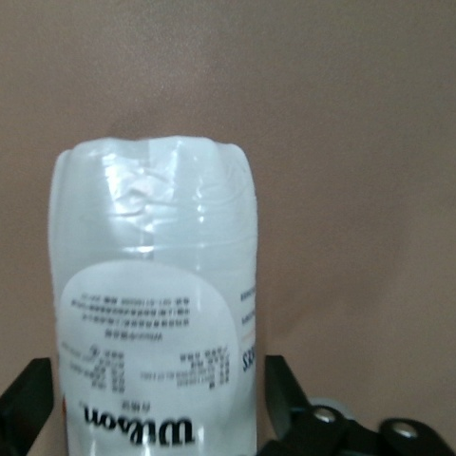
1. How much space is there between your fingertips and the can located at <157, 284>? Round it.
Approximately 6 centimeters.
